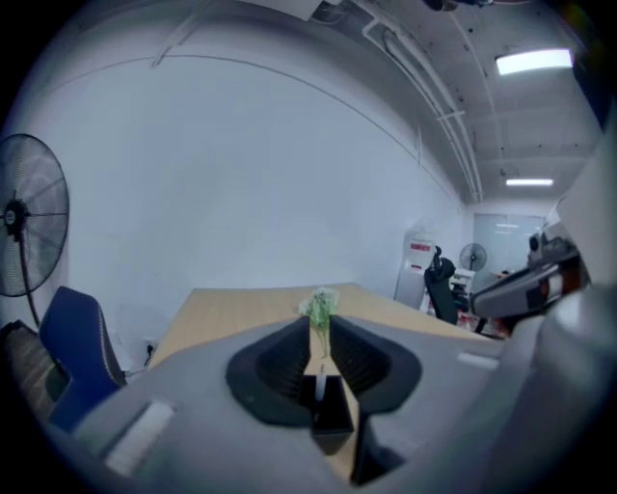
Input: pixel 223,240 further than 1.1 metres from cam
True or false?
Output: False.
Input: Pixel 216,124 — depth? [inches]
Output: The depth of pixel 216,124 is 21.7 inches.
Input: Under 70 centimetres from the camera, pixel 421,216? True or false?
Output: False.
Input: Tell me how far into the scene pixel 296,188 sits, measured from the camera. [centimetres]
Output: Measured from the camera, pixel 296,188 is 79.7 centimetres away.
